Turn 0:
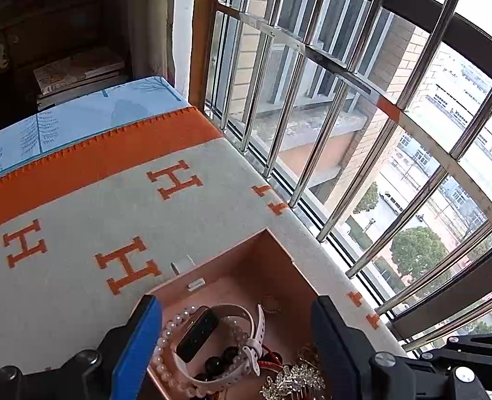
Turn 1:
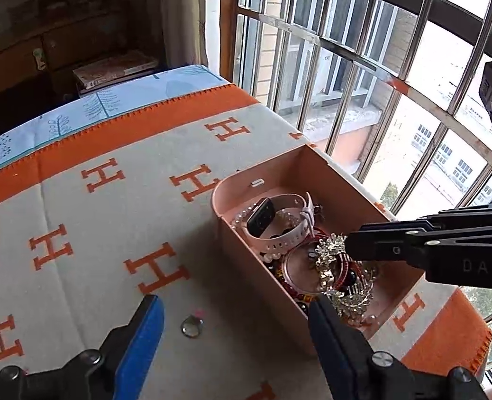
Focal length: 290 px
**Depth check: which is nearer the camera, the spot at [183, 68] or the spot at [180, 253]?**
spot at [180, 253]

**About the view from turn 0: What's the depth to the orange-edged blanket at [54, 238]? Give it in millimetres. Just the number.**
236

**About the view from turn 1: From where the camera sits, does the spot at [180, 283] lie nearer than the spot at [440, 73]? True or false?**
true

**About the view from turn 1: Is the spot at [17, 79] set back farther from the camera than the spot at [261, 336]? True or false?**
true

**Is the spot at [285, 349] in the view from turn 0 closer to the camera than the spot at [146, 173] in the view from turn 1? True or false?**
true

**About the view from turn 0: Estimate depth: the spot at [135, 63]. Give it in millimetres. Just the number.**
640

